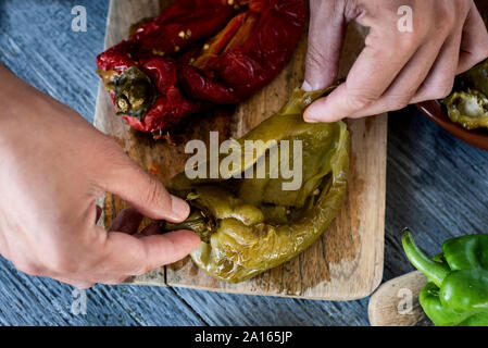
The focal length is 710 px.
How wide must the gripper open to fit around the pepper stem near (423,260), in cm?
approx. 1 cm
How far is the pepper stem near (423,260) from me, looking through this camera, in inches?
approx. 20 in
